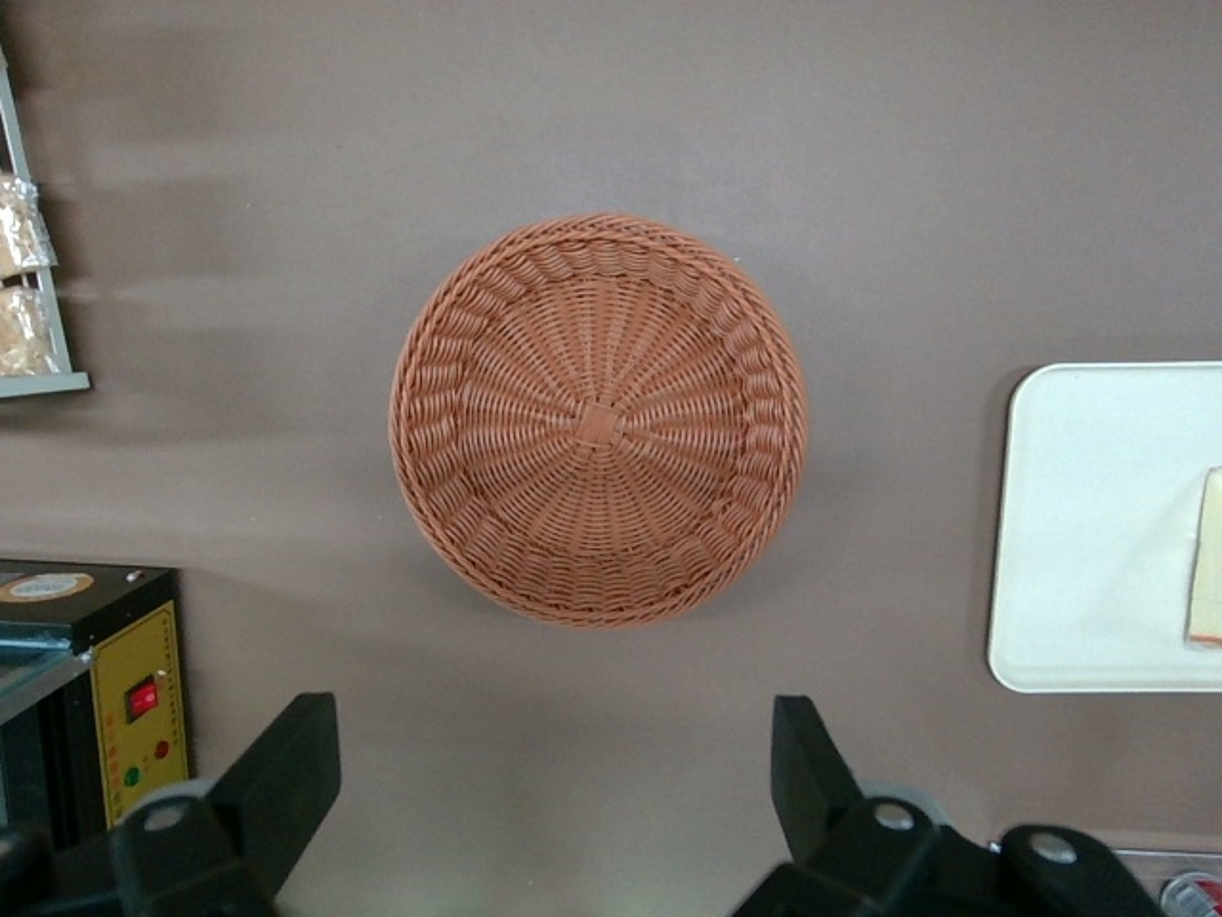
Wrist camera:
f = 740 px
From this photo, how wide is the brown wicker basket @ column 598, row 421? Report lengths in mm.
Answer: 292mm
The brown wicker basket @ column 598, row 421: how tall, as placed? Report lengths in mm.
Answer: 57mm
